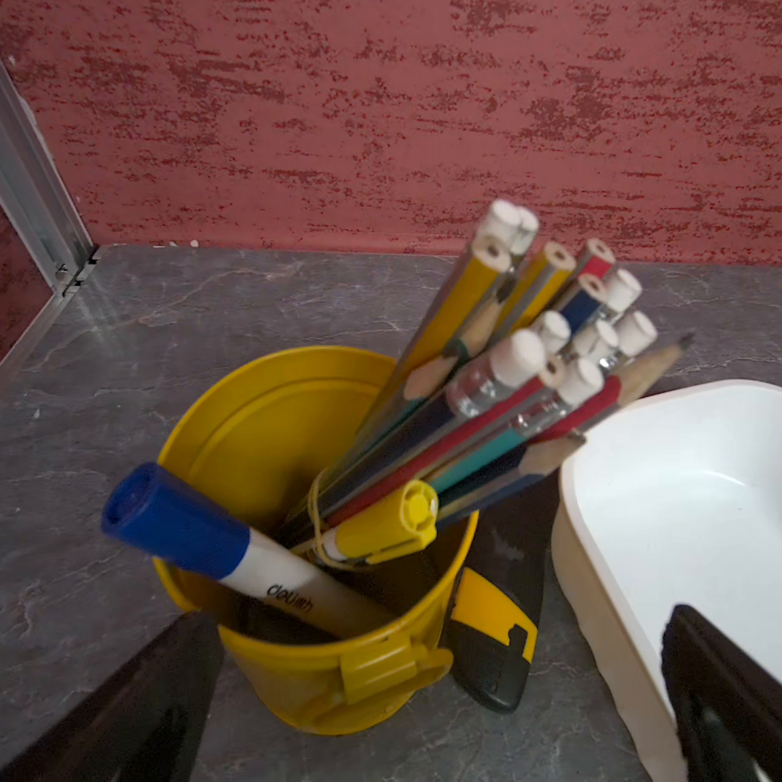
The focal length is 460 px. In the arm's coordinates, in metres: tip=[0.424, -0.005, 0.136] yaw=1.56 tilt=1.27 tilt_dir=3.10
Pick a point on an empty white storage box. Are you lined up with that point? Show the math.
Empty white storage box: pixel (776, 530)
Spot straight below the gripper: (425, 683)
Gap right in the image ≈ 0.202 m
Gap up in the image ≈ 0.092 m
Image right, in the arm's axes = (cos(yaw), sin(yaw)) = (cos(1.56), sin(1.56)) = (0.011, 1.000)
Image up, in the arm's axes = (-sin(yaw), cos(yaw)) = (-1.000, 0.011)
Move = gap right × image right + gap up × image up = 0.202 × (0.011, 1.000) + 0.092 × (-1.000, 0.011) = (-0.090, 0.203) m
New position = tip + move = (0.424, -0.005) + (-0.090, 0.203) = (0.334, 0.198) m
Length of the move = √((-0.090)² + 0.203²) = 0.222 m
Lined up (within 0.02 m)? 0.222 ≥ 0.02, so no
